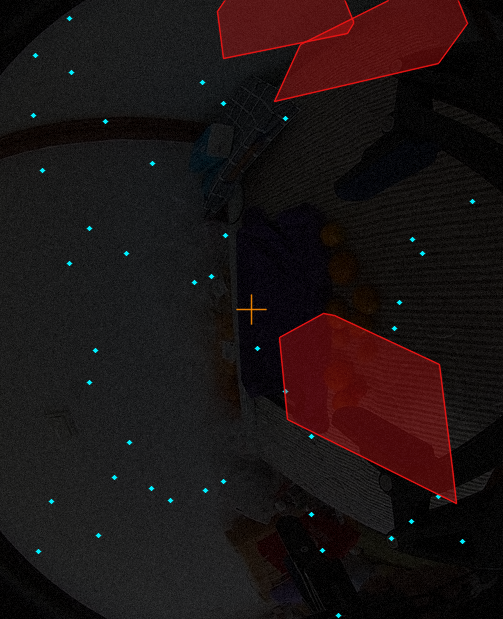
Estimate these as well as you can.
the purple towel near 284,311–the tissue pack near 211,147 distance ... 38.5cm
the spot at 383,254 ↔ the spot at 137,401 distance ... 66.1cm
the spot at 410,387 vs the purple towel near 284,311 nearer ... the spot at 410,387
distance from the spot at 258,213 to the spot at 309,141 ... 17.1cm
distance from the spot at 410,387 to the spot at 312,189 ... 32.2cm
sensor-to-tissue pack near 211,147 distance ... 44.1cm
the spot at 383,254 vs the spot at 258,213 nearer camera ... the spot at 383,254
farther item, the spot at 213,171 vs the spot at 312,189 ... the spot at 213,171
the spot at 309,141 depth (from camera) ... 32.5cm
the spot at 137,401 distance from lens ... 58.5cm
